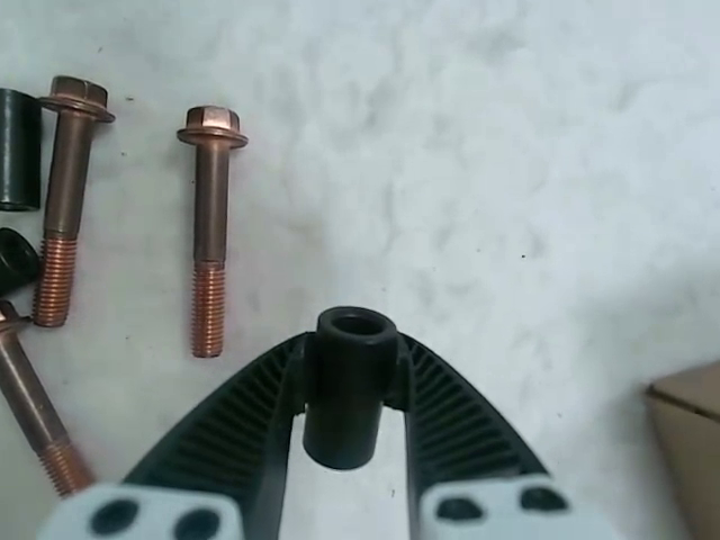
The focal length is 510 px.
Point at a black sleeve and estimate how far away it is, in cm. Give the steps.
Position in the image: (352, 395)
Edge pixels: (356, 307), (356, 468)
Apparent size = 468 − 307 = 161 px
Real size ≈ 4.0 cm
Distance from the camera = focal length × real size / apparent size = 510 × 4.0 / 161 = 12.7 cm
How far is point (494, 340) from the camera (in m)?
0.157
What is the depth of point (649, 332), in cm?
15.7
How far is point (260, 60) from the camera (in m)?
0.159
